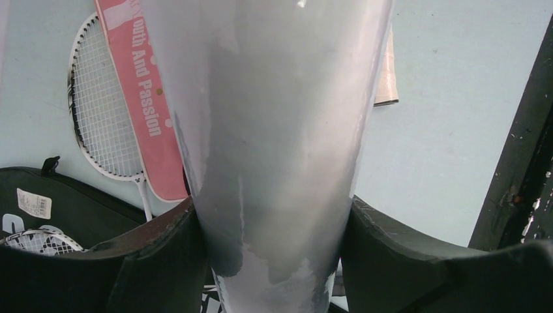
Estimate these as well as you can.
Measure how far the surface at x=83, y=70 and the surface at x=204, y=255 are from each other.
I'd say 412 mm.
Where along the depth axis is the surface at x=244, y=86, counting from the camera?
The surface at x=244, y=86 sits about 62 mm away.
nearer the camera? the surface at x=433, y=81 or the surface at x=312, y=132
The surface at x=312, y=132 is closer to the camera.
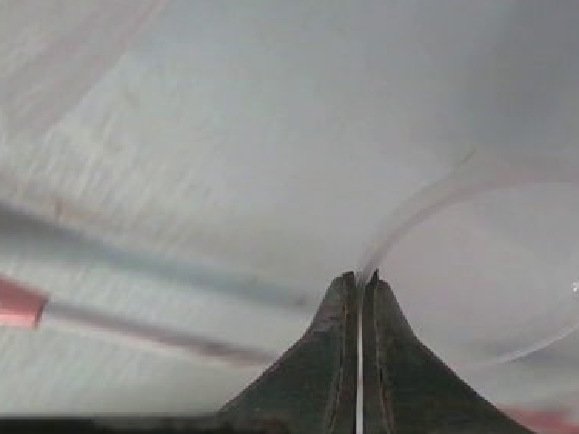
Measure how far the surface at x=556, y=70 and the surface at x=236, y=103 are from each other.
I'd say 85 mm.
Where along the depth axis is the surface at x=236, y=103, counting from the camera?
The surface at x=236, y=103 sits about 179 mm away.
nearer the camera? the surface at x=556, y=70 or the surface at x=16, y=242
The surface at x=556, y=70 is closer to the camera.
